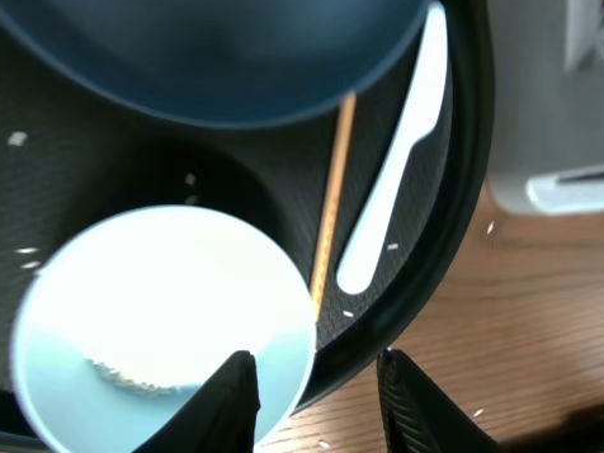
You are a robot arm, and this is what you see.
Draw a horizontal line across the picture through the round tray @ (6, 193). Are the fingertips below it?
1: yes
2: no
1: yes
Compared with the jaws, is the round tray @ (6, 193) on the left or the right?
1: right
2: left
2: left
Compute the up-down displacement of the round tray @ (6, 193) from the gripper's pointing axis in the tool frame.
0.3cm up
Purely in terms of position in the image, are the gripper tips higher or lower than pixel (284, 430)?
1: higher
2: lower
1: higher
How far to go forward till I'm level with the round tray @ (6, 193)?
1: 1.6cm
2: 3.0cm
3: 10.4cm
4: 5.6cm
3: 10.4cm
